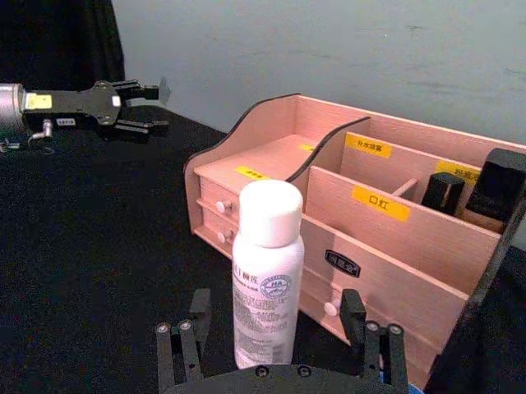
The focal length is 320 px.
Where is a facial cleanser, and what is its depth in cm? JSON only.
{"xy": [267, 275], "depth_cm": 18.2}
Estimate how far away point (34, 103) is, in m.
0.348
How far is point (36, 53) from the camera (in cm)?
79.2
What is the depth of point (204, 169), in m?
0.346
